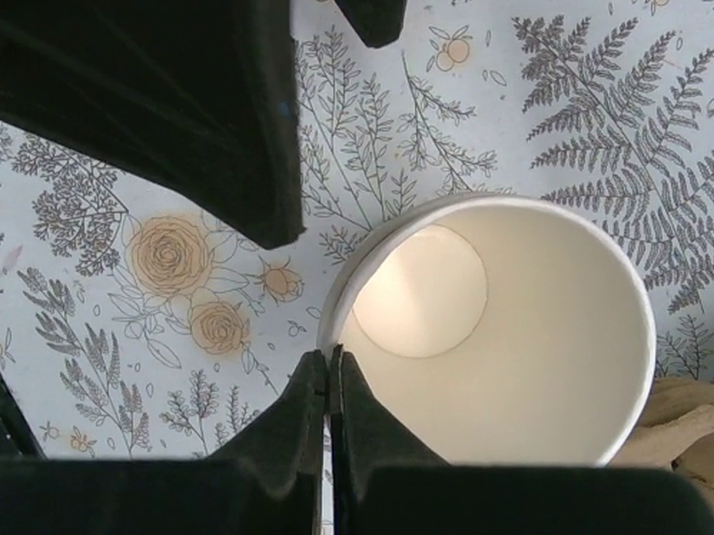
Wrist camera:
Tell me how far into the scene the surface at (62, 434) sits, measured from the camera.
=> 28.1 centimeters
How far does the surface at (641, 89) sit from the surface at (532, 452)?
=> 18.3 centimeters
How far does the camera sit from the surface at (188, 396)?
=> 27.9 centimeters
